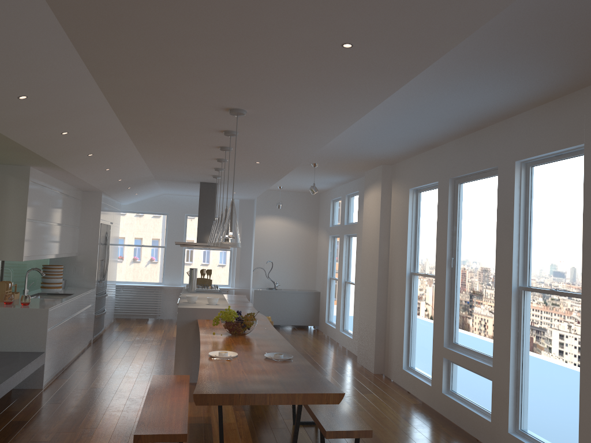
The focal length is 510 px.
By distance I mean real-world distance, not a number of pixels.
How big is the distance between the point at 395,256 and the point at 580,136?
127 inches

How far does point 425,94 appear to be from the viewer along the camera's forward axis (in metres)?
3.69

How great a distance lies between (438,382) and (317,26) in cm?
402

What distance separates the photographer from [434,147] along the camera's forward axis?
547 cm

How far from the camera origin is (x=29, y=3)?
2112 millimetres

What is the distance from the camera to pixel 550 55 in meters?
2.88

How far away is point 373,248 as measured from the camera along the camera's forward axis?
270 inches

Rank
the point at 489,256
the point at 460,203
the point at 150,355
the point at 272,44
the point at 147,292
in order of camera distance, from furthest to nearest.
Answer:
the point at 147,292, the point at 150,355, the point at 460,203, the point at 489,256, the point at 272,44

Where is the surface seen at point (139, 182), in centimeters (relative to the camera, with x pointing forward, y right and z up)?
(783, -239, 60)

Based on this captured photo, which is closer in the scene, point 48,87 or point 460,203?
point 48,87

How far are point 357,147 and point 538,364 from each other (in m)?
2.88

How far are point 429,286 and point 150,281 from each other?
21.6ft

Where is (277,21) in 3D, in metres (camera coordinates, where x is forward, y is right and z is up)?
(2.21, -0.08, 0.87)

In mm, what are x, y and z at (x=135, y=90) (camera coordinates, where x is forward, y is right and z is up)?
(3323, -1036, 853)

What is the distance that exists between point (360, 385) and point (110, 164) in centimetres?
385

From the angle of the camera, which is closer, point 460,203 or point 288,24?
point 288,24

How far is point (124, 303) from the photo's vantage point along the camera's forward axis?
10.2 meters

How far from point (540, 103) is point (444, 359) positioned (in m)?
2.59

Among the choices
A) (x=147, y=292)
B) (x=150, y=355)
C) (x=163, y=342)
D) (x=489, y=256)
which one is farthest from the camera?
(x=147, y=292)

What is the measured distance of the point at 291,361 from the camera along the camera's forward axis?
384 cm

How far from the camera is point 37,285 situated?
280 inches

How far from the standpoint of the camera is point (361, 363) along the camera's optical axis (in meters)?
7.07

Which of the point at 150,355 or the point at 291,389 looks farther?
the point at 150,355
